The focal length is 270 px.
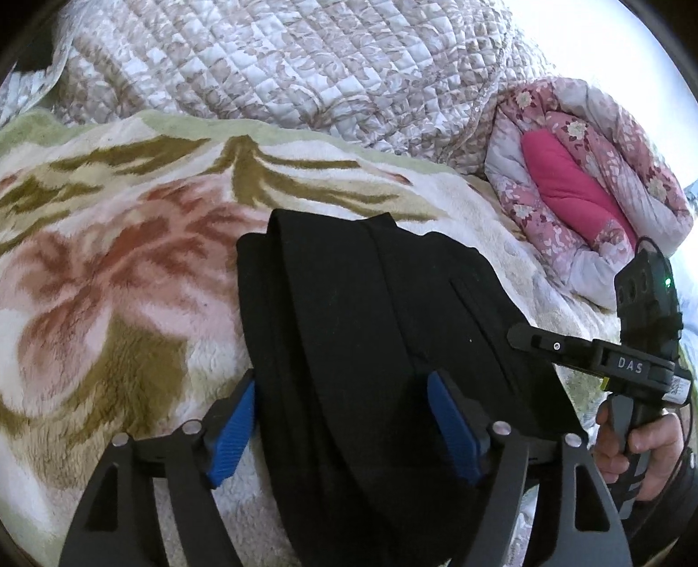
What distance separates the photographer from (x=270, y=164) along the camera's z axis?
26.4cm

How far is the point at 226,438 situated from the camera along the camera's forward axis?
6.8 cm

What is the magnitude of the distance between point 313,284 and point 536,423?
15.9cm

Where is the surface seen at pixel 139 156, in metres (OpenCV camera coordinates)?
(-0.210, -0.134, 0.191)

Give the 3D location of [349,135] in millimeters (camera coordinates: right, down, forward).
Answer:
(2, -251, 411)

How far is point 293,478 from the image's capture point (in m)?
0.080

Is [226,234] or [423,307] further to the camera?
[226,234]

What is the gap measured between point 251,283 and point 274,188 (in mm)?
142

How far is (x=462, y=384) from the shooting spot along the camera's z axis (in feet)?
0.403

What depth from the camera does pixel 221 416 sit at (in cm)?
7.4

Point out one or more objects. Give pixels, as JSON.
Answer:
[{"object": "quilted beige bedspread", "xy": [277, 68]}, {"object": "fluffy floral blanket", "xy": [111, 279]}, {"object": "rolled pink floral quilt", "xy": [581, 182]}]

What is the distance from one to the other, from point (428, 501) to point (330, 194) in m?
0.253

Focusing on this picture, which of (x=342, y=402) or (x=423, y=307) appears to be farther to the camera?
(x=423, y=307)

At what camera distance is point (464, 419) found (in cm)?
7.4

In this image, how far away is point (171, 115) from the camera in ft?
0.801

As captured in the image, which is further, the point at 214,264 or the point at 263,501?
the point at 214,264

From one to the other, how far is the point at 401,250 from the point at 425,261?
0.020 meters

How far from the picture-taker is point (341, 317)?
11.8 centimetres
